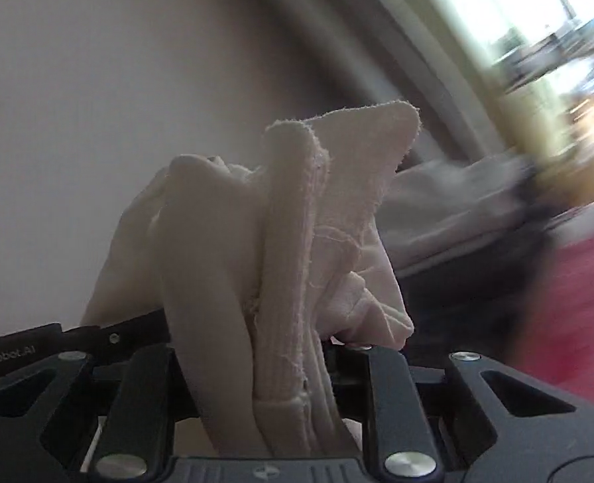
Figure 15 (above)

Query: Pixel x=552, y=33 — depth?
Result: About 67.6 in.
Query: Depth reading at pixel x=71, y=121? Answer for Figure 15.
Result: About 46.8 in.
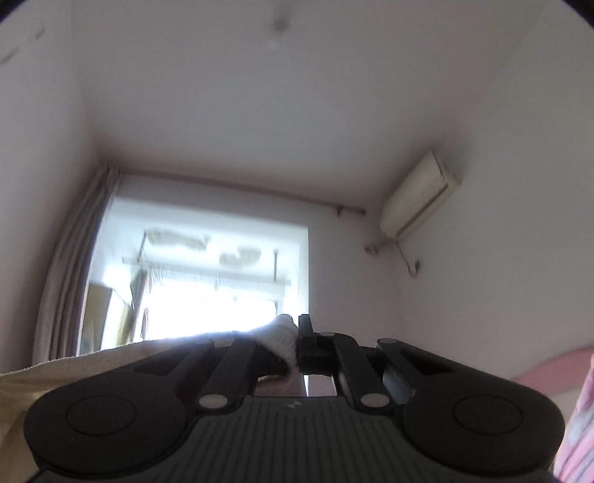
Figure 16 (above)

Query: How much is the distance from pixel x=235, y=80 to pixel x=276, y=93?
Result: About 10.4 in.
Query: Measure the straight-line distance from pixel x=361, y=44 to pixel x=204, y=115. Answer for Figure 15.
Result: About 22.6 in.
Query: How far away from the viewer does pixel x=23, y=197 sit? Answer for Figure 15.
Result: About 42.2 in.
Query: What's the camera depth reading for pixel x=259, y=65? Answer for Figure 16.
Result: About 51.3 in.
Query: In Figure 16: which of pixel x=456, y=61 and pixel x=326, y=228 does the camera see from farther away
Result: Pixel x=326, y=228.
